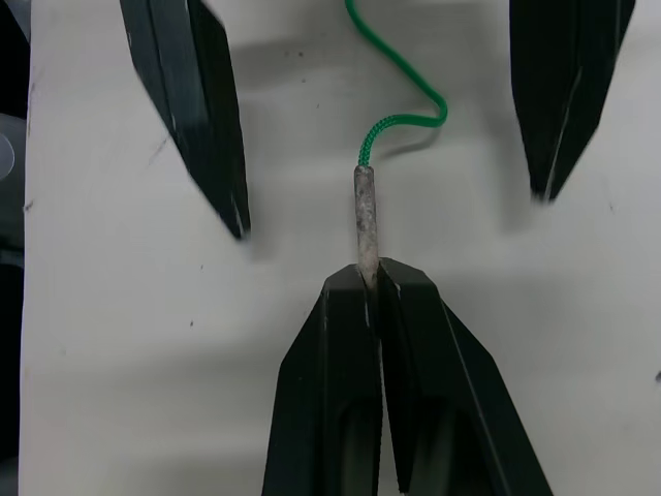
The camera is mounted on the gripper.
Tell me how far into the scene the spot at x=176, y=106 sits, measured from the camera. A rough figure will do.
8 cm
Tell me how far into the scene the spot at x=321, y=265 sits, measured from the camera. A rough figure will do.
11 cm
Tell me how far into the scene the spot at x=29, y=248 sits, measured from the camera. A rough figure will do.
11 cm
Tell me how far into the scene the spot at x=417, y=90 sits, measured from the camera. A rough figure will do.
12 cm
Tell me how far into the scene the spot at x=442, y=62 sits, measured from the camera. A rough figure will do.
13 cm
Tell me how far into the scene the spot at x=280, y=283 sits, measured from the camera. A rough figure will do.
11 cm
